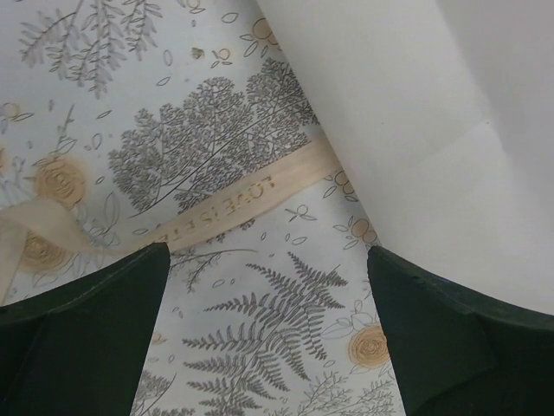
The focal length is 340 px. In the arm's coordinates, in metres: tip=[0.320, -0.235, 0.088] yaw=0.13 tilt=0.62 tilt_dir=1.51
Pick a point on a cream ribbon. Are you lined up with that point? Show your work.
Cream ribbon: pixel (260, 191)
Going straight down, the gripper lands at: (254, 213)
Error right in the picture ≈ 0.004 m
Error up in the picture ≈ 0.015 m
Picture right, in the arm's axes = (cos(yaw), sin(yaw)) = (cos(0.13), sin(0.13)) = (0.992, 0.130)
Picture up, in the arm's axes = (-sin(yaw), cos(yaw)) = (-0.130, 0.992)
Move = error right * picture right + error up * picture up = 0.004 * (0.992, 0.130) + 0.015 * (-0.130, 0.992) = (0.002, 0.015) m
Target = tip + move = (0.320, -0.235) + (0.002, 0.015) = (0.322, -0.220) m
Distance to move = sqrt(0.002^2 + 0.015^2) = 0.015 m
Lined up (within 0.02 m)? 0.015 < 0.02, so yes
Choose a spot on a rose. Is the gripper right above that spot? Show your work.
Rose: pixel (368, 351)
Going straight down, the gripper lands at: (254, 213)
Error right in the picture ≈ 0.087 m
Error up in the picture ≈ -0.113 m
Picture right, in the arm's axes = (cos(yaw), sin(yaw)) = (cos(0.13), sin(0.13)) = (0.992, 0.130)
Picture up, in the arm's axes = (-sin(yaw), cos(yaw)) = (-0.130, 0.992)
Move = error right * picture right + error up * picture up = 0.087 * (0.992, 0.130) + (-0.113) * (-0.130, 0.992) = (0.101, -0.101) m
Target = tip + move = (0.320, -0.235) + (0.101, -0.101) = (0.421, -0.336) m
Distance to move = sqrt(0.101^2 + (-0.101)^2) = 0.143 m
Lined up (within 0.02 m)? 0.143 >= 0.02, so no
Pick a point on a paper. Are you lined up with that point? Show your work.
Paper: pixel (429, 93)
Going straight down, the gripper lands at: (254, 213)
Error right in the picture ≈ 0.063 m
Error up in the picture ≈ 0.067 m
Picture right, in the arm's axes = (cos(yaw), sin(yaw)) = (cos(0.13), sin(0.13)) = (0.992, 0.130)
Picture up, in the arm's axes = (-sin(yaw), cos(yaw)) = (-0.130, 0.992)
Move = error right * picture right + error up * picture up = 0.063 * (0.992, 0.130) + 0.067 * (-0.130, 0.992) = (0.054, 0.075) m
Target = tip + move = (0.320, -0.235) + (0.054, 0.075) = (0.374, -0.160) m
Distance to move = sqrt(0.054^2 + 0.075^2) = 0.092 m
Lined up (within 0.02 m)? 0.092 >= 0.02, so no
